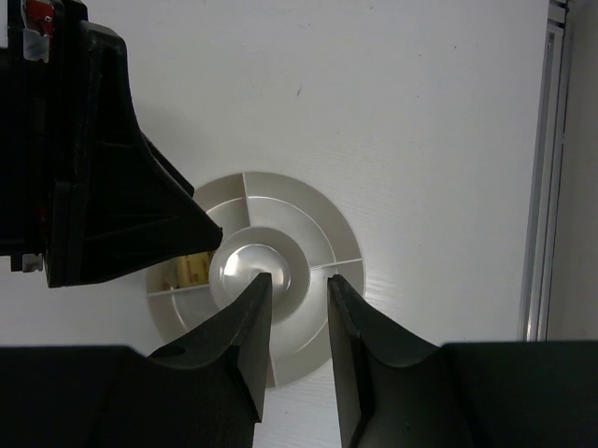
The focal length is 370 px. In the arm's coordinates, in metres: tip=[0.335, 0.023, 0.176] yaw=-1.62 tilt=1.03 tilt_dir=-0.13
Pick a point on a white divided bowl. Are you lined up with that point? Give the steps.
White divided bowl: pixel (248, 207)
Where the gripper would land, going straight down: (282, 285)
Error right in the image ≈ -0.023 m
Error up in the image ≈ 0.054 m
Image right, in the arm's axes = (cos(yaw), sin(yaw)) = (cos(-1.62), sin(-1.62)) = (-0.049, -0.999)
Image up, in the arm's axes = (-sin(yaw), cos(yaw)) = (0.999, -0.049)
Move = error right × image right + error up × image up = -0.023 × (-0.049, -0.999) + 0.054 × (0.999, -0.049) = (0.055, 0.020) m
Goal = tip + move = (0.335, 0.023) + (0.055, 0.020) = (0.390, 0.043) m
Length of the move = √(0.055² + 0.020²) = 0.059 m
Lined up (within 0.02 m)? 0.059 ≥ 0.02, so no
